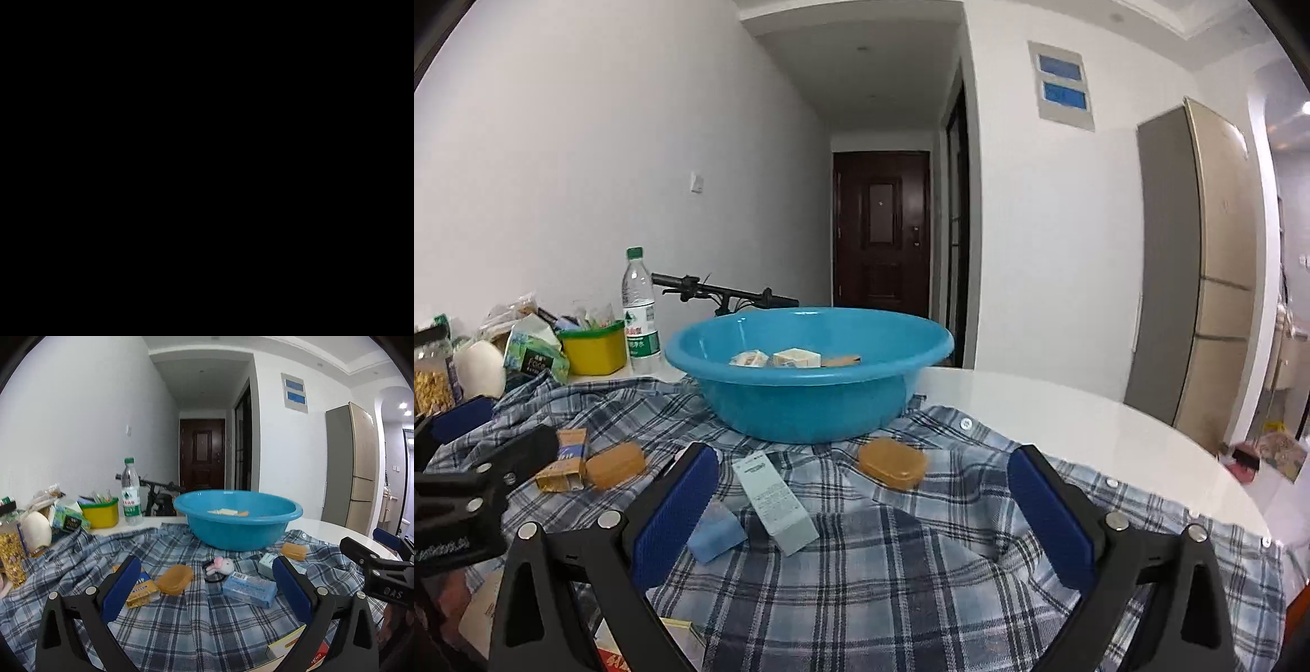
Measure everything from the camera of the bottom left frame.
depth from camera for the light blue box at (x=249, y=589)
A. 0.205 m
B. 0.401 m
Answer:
A.
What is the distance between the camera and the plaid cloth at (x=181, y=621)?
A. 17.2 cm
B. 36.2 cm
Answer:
A.
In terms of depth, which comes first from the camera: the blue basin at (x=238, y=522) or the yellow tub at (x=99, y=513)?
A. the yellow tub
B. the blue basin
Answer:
B.
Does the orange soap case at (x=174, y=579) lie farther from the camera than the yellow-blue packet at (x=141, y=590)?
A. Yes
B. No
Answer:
A.
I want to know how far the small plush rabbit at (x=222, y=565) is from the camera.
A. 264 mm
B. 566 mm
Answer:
A.
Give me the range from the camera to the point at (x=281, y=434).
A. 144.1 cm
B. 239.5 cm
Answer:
A.
